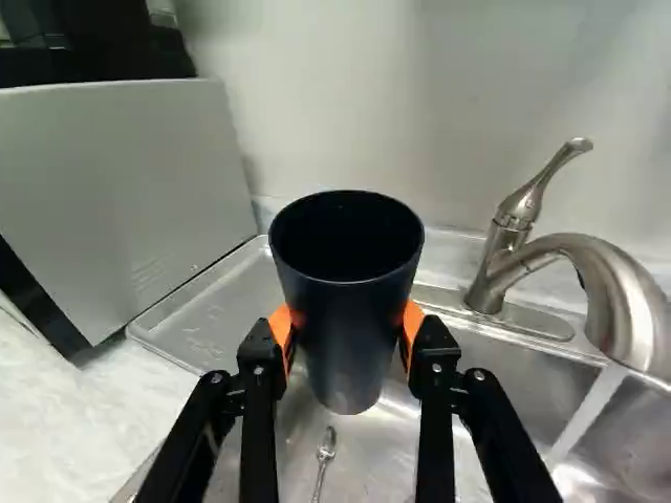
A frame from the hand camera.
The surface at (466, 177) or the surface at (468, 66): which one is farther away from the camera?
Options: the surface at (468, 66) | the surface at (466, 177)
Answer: the surface at (466, 177)
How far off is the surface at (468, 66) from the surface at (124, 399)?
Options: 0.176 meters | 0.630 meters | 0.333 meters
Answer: 0.630 meters
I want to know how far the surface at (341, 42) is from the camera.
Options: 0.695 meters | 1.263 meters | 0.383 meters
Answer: 0.383 meters
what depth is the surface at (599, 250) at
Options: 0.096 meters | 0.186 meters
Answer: 0.186 meters
